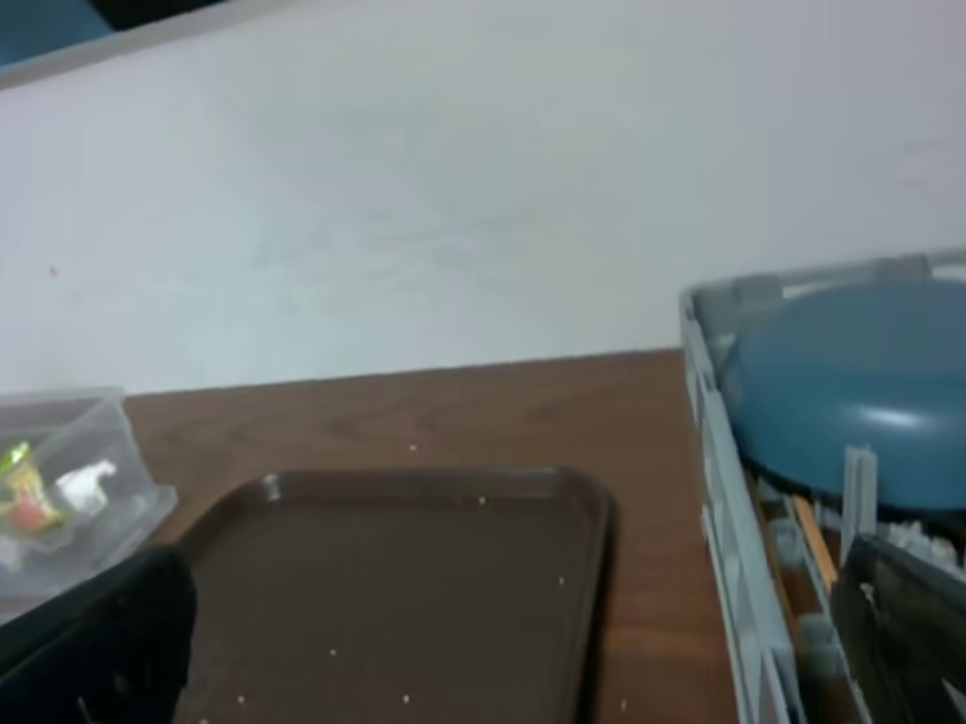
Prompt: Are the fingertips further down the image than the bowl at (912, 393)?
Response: yes

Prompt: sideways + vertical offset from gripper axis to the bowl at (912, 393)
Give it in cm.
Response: right 18.7; down 6.7

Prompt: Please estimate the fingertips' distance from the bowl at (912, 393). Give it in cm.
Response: 27.8

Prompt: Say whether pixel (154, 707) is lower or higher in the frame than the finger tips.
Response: lower

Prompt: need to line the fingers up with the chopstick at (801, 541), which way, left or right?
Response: right

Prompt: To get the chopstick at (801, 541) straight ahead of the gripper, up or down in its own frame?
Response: down

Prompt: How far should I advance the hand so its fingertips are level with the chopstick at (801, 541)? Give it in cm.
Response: 19.6

